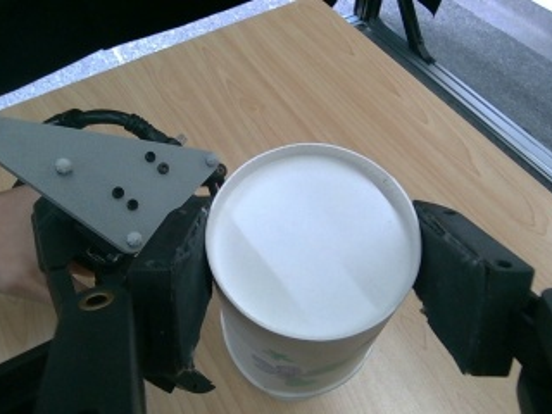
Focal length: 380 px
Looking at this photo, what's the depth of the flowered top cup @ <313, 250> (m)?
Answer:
0.088 meters.
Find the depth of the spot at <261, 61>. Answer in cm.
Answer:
49.3 centimeters.
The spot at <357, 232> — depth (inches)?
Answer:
3.6 inches.
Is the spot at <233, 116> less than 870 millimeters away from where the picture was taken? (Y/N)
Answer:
Y.
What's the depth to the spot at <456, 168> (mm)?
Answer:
400 millimeters.
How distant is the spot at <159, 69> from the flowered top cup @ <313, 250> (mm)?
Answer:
471 millimeters.
